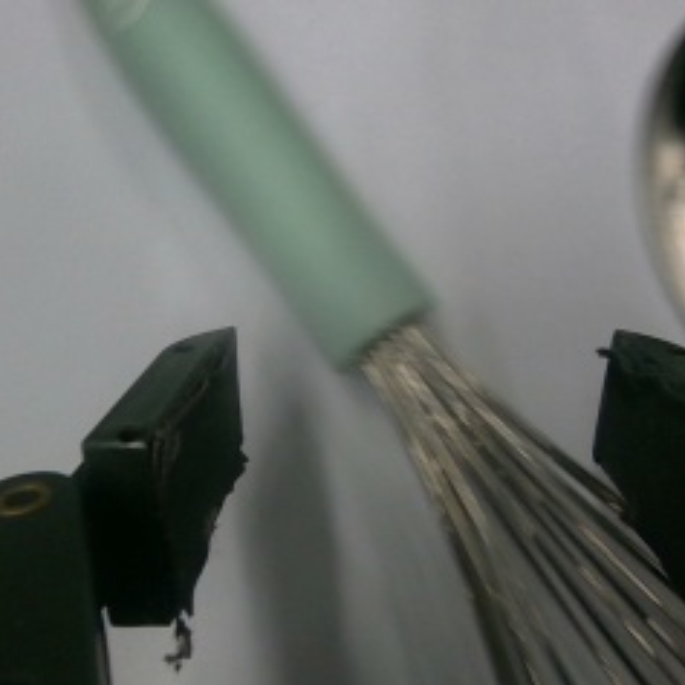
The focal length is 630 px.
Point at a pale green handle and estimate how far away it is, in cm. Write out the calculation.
Location: (261, 166)
Endpoints: (209, 190), (302, 122)
Apparent size = sqrt((302 - 209)**2 + (190 - 122)**2) = 115 px
Actual size ~ 2.5 cm
Depth = focal length * actual size / apparent size = 630 * 2.5 / 115 = 13.7 cm
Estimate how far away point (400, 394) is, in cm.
10.4
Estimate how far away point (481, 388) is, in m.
0.118
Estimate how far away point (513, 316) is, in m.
0.130
